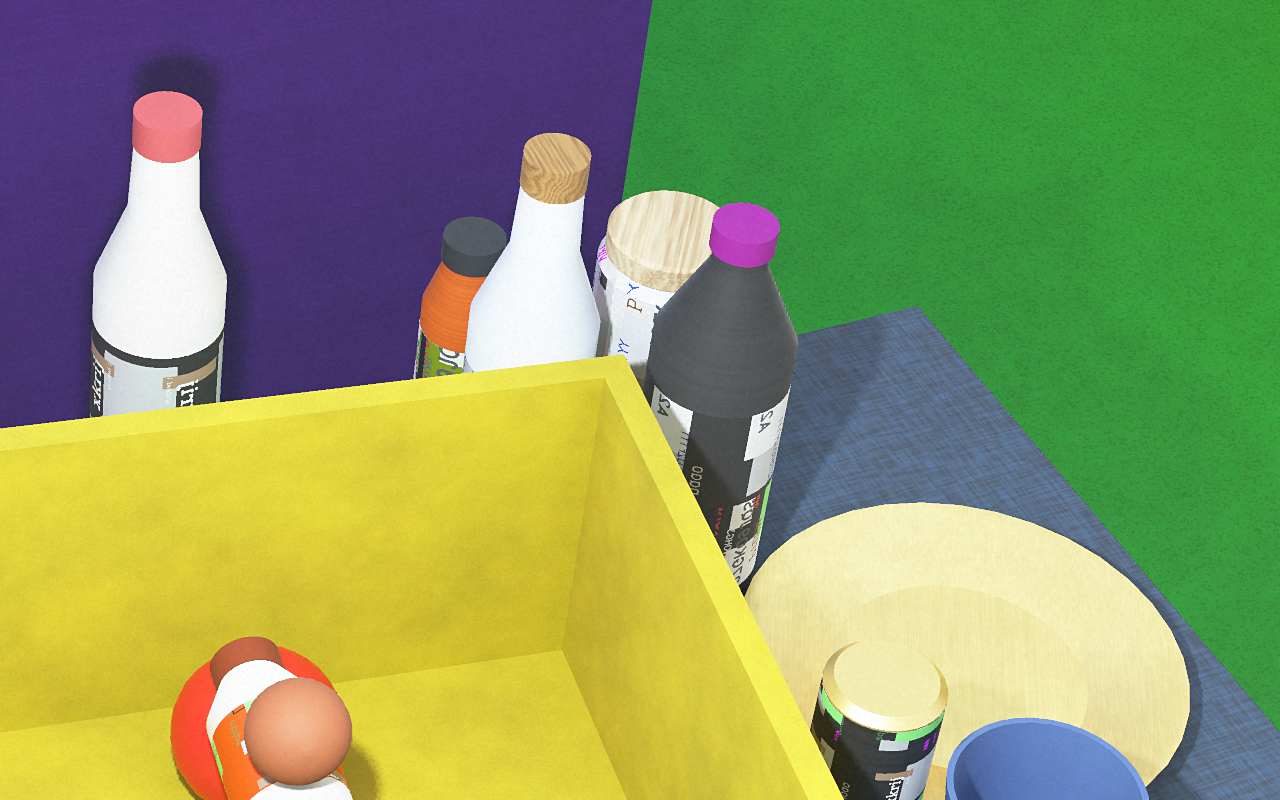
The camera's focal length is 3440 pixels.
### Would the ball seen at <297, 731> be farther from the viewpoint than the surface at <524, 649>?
No.

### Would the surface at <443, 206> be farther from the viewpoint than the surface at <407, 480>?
Yes.

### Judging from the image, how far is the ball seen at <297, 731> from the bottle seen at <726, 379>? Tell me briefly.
Approximately 0.30 m.

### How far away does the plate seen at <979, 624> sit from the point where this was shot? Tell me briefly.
The plate seen at <979, 624> sits about 1.65 m away.

